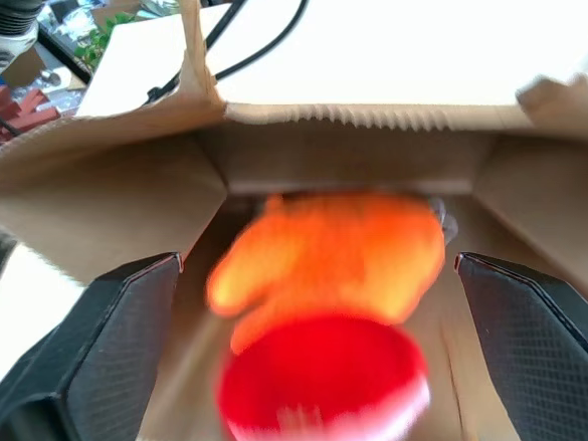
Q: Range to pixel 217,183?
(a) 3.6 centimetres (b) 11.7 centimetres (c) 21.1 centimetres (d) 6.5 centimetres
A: c
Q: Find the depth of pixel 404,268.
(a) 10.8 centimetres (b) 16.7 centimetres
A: b
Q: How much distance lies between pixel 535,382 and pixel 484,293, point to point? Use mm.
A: 24 millimetres
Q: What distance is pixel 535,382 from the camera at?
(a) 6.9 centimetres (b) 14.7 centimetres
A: a
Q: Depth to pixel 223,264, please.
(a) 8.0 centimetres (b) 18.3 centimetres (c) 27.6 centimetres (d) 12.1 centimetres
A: b
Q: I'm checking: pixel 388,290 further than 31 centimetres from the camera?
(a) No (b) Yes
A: a
